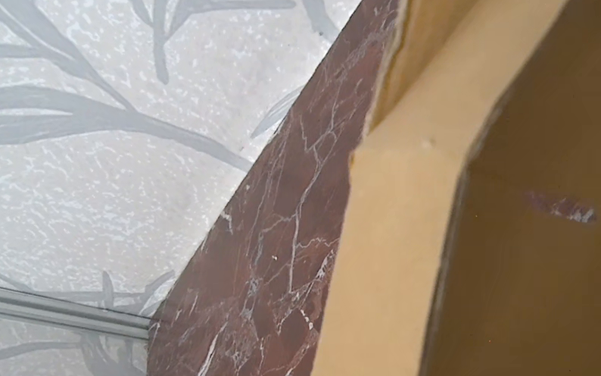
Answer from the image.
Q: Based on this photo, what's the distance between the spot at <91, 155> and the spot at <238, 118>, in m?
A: 0.190
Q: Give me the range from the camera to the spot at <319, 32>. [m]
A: 0.592
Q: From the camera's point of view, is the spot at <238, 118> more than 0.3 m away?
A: Yep.
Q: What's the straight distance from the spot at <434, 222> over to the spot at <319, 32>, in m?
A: 0.534
